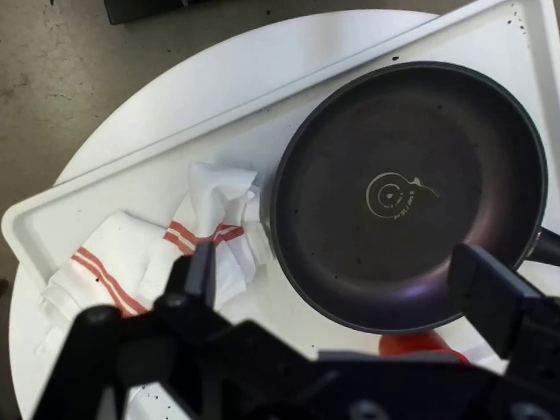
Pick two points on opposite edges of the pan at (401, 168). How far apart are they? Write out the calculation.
Real size: about 29.6 cm
Edges: (270, 232), (546, 163)
Size in pixels = sqrt((546 - 270)^2 + (232 - 163)^2) = 284 px
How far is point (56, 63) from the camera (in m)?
1.168
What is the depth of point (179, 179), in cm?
50.9
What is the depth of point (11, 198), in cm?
128.3
